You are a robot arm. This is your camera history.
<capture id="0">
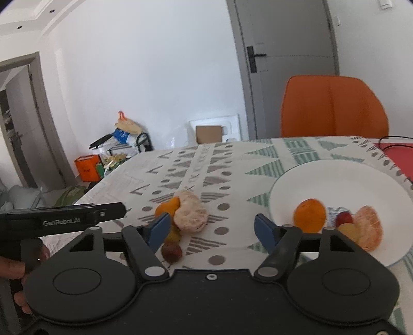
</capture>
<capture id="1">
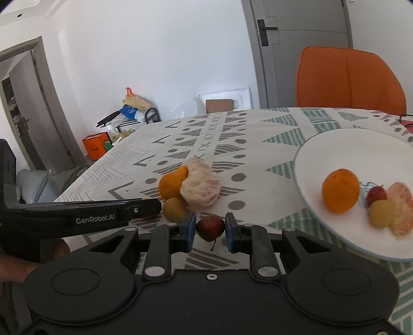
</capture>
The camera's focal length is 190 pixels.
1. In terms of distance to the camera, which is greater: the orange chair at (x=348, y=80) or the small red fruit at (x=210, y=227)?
The orange chair, by depth.
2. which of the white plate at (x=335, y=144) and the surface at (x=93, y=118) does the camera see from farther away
The surface at (x=93, y=118) is the more distant one.
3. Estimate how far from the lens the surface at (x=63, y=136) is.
Around 2095mm.
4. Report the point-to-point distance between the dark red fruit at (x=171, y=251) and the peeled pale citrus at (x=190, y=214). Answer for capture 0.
Around 55mm.
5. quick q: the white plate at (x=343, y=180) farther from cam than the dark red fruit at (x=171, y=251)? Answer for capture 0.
yes
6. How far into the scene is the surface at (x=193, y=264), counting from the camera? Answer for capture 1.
158mm, roughly.
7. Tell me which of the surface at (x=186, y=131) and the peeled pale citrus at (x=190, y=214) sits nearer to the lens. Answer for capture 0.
That would be the peeled pale citrus at (x=190, y=214).
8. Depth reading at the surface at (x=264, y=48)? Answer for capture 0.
It's about 1302mm away.
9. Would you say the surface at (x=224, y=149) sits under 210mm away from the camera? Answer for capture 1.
no
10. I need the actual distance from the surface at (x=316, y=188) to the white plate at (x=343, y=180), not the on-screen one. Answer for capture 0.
About 49mm apart.
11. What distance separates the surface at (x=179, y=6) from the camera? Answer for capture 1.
That's 1179mm.
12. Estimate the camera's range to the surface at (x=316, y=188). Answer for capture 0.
It's about 252mm away.
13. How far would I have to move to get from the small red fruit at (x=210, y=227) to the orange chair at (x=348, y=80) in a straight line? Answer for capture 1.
Best guess: 746mm.
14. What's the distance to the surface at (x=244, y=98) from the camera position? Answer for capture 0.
It's roughly 1543mm from the lens.
